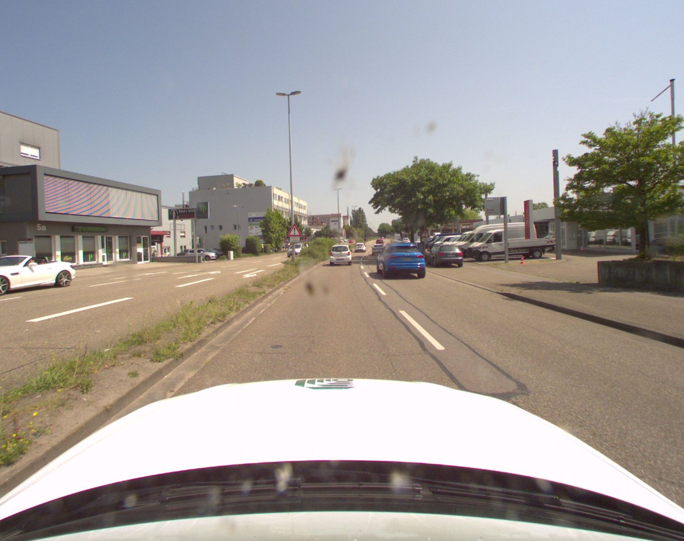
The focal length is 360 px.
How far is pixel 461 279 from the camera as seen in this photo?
51.2ft

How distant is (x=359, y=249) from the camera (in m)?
55.6

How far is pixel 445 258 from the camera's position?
889 inches

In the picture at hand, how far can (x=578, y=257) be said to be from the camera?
2666 cm

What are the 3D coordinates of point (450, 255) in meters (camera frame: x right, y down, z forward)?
(6.63, -0.97, 22.54)

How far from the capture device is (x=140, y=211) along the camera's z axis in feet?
107

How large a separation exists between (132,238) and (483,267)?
102ft

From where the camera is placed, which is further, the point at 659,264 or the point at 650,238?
the point at 650,238

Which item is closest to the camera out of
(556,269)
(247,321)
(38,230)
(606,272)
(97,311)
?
(247,321)

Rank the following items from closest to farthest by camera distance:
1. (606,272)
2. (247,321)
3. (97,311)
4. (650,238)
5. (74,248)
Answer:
(247,321) < (97,311) < (650,238) < (606,272) < (74,248)

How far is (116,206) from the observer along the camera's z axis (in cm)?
2963

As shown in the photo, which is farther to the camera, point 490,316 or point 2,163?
point 2,163

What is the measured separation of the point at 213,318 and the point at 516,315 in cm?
619

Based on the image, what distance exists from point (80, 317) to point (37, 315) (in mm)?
1199

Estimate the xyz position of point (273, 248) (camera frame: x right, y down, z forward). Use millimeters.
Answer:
(-11844, -3719, 60357)

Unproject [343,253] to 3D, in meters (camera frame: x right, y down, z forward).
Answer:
(0.04, -1.24, 25.61)

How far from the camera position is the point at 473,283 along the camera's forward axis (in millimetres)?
13838

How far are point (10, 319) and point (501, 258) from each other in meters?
29.6

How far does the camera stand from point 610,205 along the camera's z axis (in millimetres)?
12020

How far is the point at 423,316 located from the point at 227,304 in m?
4.06

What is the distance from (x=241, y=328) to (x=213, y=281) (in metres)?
8.58

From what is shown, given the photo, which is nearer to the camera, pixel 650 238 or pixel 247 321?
pixel 247 321

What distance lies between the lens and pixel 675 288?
10421 mm
